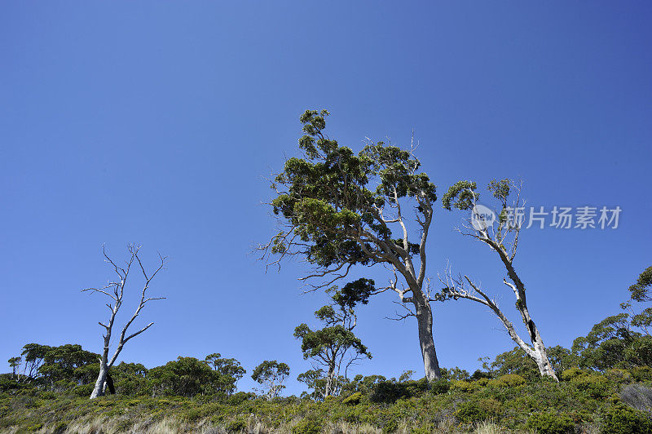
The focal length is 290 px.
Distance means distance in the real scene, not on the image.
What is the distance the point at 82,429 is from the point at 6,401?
46.4ft

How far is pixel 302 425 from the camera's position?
7762mm

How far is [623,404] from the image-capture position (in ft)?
22.0

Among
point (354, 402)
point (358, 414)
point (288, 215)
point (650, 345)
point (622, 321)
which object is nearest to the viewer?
point (358, 414)

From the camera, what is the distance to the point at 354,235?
15078 mm

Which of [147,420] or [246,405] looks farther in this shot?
[246,405]

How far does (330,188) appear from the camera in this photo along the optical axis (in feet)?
54.0

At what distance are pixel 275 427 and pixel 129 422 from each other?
18.9 ft

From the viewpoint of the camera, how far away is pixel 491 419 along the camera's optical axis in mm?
7203

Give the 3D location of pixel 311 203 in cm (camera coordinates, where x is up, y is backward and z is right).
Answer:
(62, -1317, -65)

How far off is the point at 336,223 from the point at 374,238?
9.52 ft

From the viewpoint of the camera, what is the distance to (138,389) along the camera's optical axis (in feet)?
79.8

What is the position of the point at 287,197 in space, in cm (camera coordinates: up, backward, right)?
(105, -1572, -212)

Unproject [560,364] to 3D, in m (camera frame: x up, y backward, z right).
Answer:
(-16.16, -31.55, 25.73)

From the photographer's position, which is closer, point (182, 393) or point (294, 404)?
point (294, 404)

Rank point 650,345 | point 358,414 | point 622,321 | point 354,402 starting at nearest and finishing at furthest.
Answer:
point 358,414 < point 354,402 < point 650,345 < point 622,321

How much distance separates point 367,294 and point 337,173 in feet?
24.1

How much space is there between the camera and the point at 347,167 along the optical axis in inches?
648

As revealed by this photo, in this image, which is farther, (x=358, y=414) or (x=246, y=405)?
(x=246, y=405)

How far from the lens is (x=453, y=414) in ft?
25.7

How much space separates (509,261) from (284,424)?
47.0 ft

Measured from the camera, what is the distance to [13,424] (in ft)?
40.1

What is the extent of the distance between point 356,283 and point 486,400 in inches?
360
